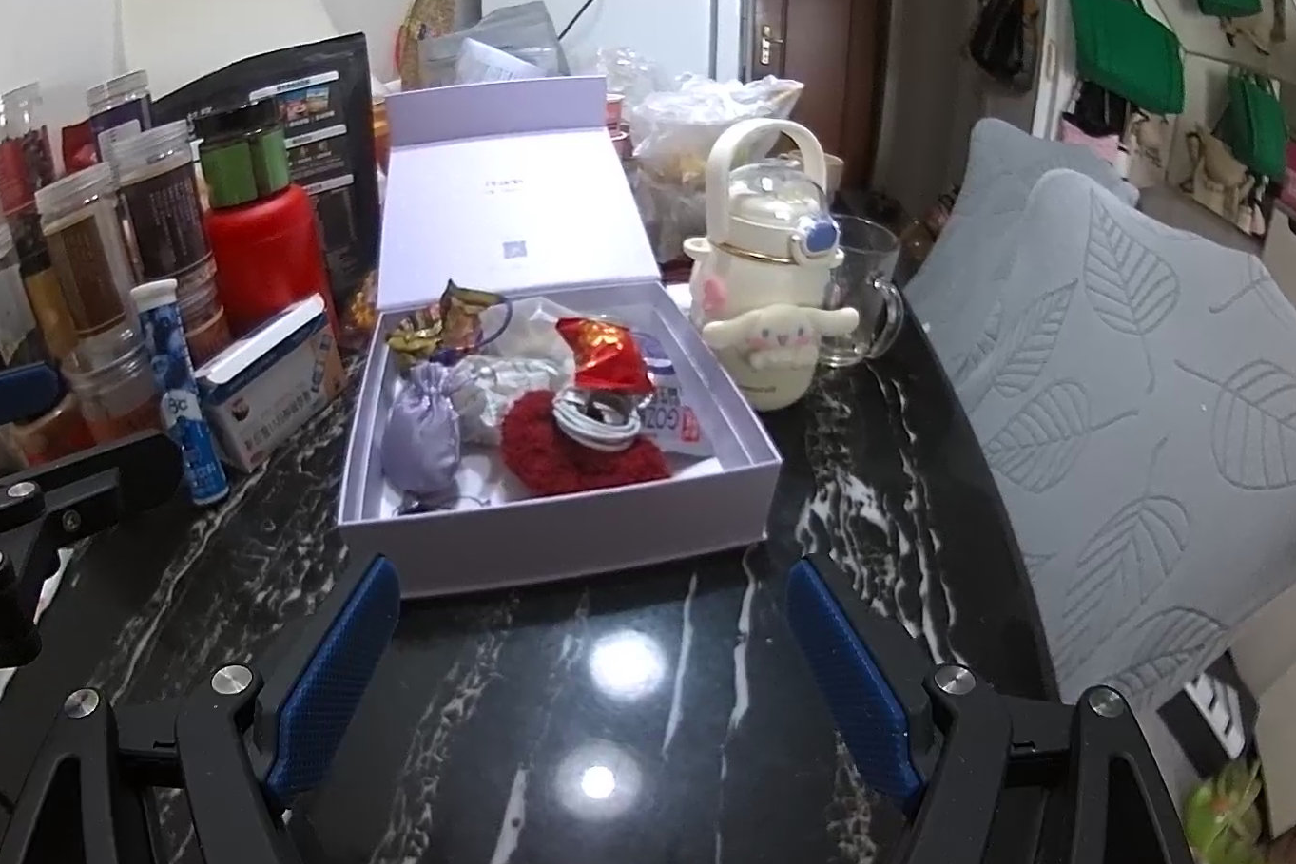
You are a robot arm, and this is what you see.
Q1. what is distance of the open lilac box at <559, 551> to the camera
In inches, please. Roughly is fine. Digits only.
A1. 11

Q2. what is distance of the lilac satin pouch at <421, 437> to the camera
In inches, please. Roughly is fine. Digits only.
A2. 13

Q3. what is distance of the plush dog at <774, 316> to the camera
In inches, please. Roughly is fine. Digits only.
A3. 13

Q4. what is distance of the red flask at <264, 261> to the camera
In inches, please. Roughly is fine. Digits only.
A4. 15

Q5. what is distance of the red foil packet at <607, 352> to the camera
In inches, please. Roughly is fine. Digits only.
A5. 13

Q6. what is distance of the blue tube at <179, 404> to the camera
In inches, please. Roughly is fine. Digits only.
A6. 12

